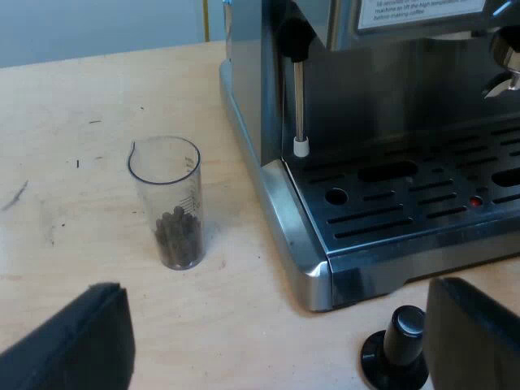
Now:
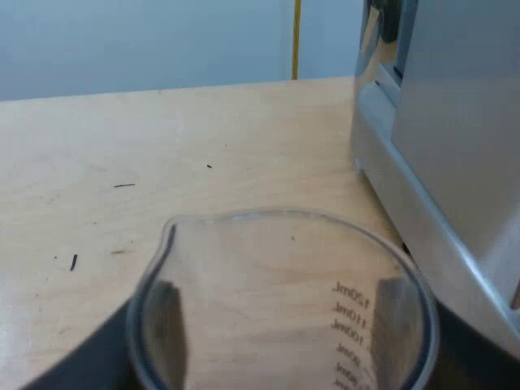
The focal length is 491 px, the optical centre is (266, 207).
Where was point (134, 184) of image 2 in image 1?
[100, 121]
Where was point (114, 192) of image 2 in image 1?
[90, 126]
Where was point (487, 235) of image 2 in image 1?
[254, 138]
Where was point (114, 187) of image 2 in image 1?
[89, 123]
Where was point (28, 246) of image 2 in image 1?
[51, 157]
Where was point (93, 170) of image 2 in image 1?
[74, 113]
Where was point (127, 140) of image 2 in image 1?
[90, 93]
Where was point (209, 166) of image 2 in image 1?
[142, 108]
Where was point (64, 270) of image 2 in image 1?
[74, 167]
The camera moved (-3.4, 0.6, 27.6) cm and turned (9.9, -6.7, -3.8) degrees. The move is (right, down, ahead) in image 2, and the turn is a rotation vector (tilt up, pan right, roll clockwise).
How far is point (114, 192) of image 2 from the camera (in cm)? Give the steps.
In image 1: (90, 126)
Lens distortion: small
With the camera's turn undone = (90, 126) rotated by (-9.9, 6.7, 3.8) degrees = (157, 204)
Parallax in x = 157 − 114 = 43 px
Pixels from centre = 157 − 266 = -109 px
Depth = (focal length × move right − pixels from centre × move ahead) / parallax = (491 × (-3.4) − (-109) × 27.6) / 43 = (-1669.4 − (-3008.4)) / 43 = 1339 / 43 = 31.1 cm
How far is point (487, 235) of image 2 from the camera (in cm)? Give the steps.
In image 1: (254, 138)
Lens distortion: small
With the camera's turn undone = (254, 138) rotated by (-9.9, 6.7, 3.8) degrees = (313, 224)
Parallax in x = 313 − 487 = -174 px
Pixels from centre = 313 − 266 = 47 px
Depth = (focal length × move right − pixels from centre × move ahead) / parallax = (491 × (-3.4) − 47 × 27.6) / (-174) = (-1669.4 − 1297.2) / (-174) = -2966.6 / (-174) = 17.0 cm
